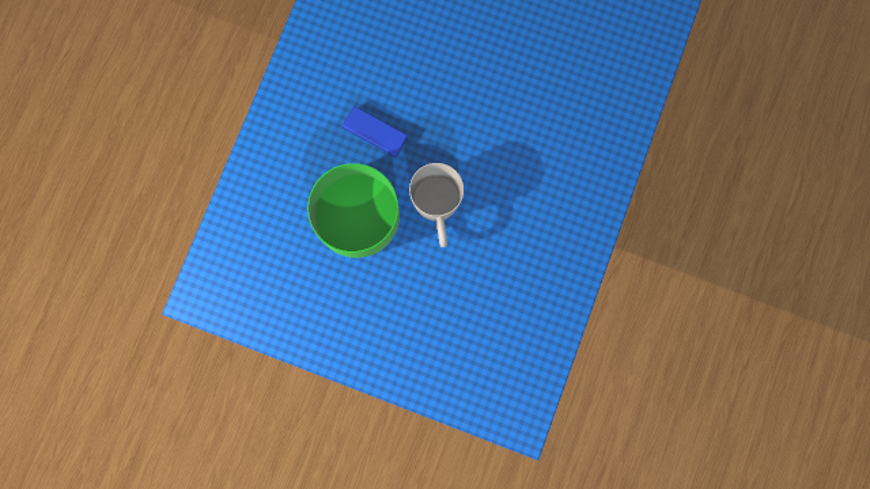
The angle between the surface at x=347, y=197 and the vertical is 90 deg.
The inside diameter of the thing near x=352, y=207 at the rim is 12 cm.
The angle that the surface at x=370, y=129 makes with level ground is 1 deg.
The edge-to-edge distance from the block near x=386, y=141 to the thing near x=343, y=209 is 4 cm.
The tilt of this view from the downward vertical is 8 deg.
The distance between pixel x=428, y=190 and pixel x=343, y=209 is 12 cm.
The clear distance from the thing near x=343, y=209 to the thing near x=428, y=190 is 2 cm.
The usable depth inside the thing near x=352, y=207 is 6 cm.
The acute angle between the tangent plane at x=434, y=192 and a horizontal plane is 0 deg.
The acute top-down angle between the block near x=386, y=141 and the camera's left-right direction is 30 deg.
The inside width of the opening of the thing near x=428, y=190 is 7 cm.
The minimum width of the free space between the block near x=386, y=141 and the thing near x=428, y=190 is 5 cm.
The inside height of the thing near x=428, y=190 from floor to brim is 6 cm.
